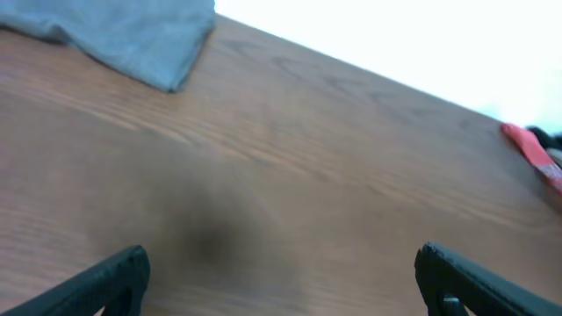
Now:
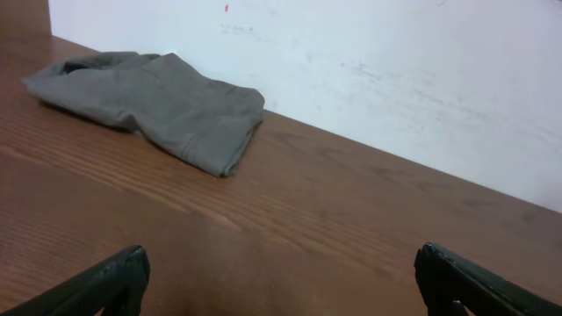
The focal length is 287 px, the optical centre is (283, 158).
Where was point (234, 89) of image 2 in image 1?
out of view
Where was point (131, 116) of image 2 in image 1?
[58, 27]
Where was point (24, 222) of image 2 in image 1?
out of view
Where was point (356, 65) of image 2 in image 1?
out of view
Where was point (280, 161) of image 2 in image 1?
[232, 74]
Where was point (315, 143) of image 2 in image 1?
[271, 53]
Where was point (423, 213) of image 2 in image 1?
[369, 122]
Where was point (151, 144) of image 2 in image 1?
[89, 58]
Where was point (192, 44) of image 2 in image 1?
out of view
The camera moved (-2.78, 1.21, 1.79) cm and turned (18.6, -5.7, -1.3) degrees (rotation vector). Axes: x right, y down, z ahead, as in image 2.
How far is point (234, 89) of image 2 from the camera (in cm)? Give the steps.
Match in image 1: out of view, so can't triangulate
Depth by eye ≈ 55.8 cm
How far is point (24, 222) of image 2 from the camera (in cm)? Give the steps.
Match in image 1: out of view, so can't triangulate
Depth by eye ≈ 24.8 cm
